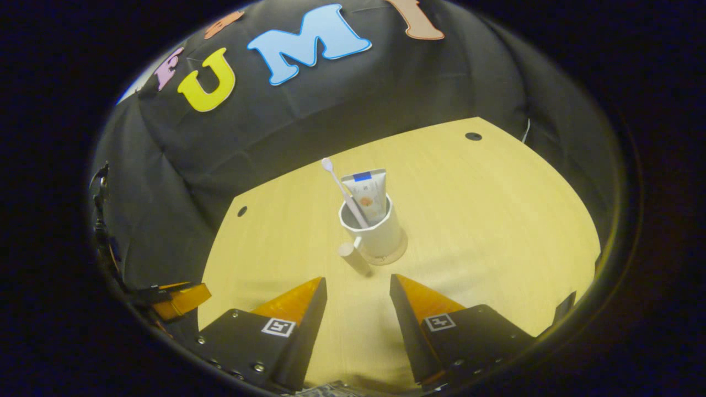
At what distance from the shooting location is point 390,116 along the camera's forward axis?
486mm

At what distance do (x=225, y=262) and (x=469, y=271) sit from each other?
71.1cm

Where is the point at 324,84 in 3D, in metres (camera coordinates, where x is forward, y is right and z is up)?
(0.389, -0.085, 0.380)

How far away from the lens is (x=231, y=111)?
16.13 inches

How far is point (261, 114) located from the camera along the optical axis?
454mm

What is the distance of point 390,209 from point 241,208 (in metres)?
0.690

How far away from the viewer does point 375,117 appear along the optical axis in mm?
487

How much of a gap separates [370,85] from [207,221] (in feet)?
2.910

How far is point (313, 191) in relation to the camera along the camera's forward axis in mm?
521

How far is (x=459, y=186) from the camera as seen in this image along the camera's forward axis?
32.5 cm

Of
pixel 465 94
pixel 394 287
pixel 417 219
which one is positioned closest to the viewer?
pixel 394 287

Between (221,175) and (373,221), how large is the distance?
0.621m

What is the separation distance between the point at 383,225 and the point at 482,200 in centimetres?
22.0

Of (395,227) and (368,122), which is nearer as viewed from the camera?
(395,227)

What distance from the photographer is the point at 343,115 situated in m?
0.479

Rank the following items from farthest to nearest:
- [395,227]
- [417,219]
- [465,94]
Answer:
[465,94], [417,219], [395,227]

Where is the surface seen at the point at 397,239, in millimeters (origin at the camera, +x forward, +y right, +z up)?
(272, 69, -67)

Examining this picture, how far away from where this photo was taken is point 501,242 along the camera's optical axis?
0.215 metres

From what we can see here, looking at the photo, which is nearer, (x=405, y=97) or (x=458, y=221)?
(x=458, y=221)

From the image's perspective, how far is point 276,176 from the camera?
2.020ft

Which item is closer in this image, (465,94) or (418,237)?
(418,237)

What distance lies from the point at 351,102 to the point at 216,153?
511 millimetres

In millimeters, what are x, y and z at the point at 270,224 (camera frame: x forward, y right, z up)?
(508, -262, -77)
